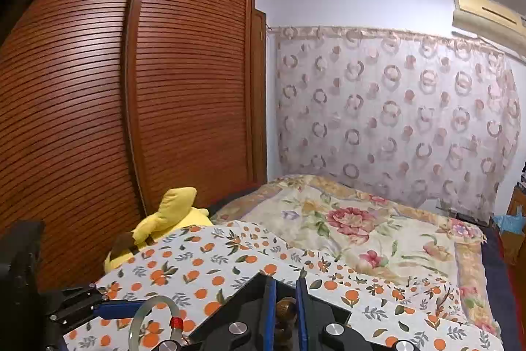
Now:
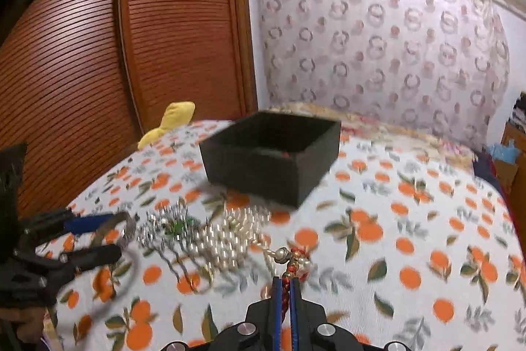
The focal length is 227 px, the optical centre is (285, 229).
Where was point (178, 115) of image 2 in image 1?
[177, 203]
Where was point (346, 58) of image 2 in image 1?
[359, 125]
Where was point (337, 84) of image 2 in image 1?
[348, 152]
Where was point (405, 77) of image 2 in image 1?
[417, 146]
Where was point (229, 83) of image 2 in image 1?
[237, 151]
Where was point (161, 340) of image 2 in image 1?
out of view
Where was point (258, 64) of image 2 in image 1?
[270, 124]
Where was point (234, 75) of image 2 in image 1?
[244, 142]
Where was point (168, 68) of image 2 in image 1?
[174, 133]
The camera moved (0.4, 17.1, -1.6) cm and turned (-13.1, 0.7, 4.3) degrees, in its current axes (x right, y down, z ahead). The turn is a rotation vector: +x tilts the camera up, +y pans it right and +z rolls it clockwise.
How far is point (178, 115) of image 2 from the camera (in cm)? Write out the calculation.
In image 1: (177, 203)
Lens distortion: too large to triangulate
Depth ≈ 58.6 cm
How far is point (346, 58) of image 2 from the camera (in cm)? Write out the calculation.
In image 1: (359, 125)
Lens distortion: too large to triangulate
Depth ≈ 153.1 cm
